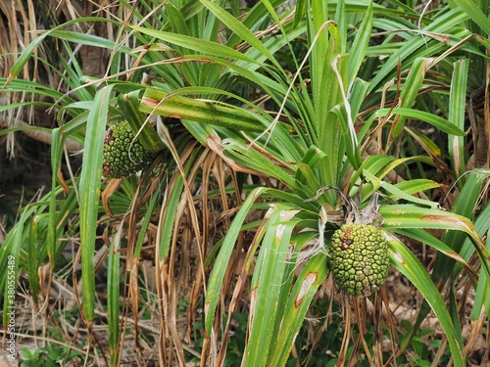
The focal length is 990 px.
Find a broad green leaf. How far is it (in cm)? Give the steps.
Location: (92, 196)
Endpoints: (90, 331), (102, 88)
Apparent span = √((102 - 90)² + (331 - 88)²) = 243 px
Real span ≈ 72.0 cm
Depth = focal length · real span / apparent span = 990 · 72.0 / 243 = 293.3 cm
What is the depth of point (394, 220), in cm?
309.2
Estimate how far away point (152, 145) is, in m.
3.49
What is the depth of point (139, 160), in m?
3.53
